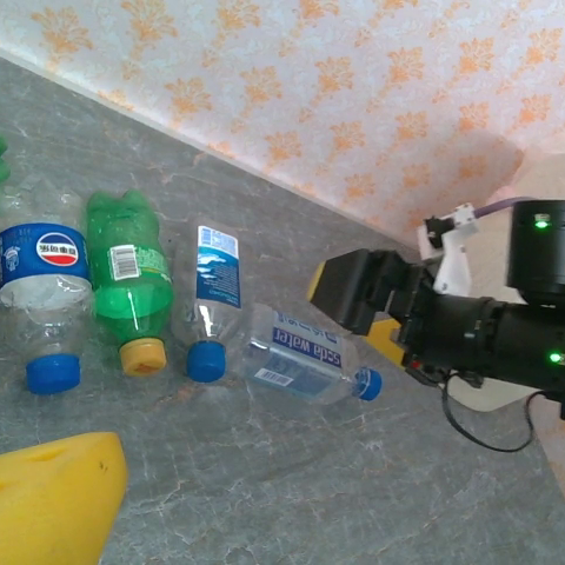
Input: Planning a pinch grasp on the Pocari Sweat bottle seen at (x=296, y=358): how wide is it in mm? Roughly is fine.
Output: 63mm
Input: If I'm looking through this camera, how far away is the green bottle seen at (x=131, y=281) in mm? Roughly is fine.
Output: 342mm
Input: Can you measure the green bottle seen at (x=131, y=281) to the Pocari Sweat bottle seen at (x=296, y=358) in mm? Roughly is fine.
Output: 148mm
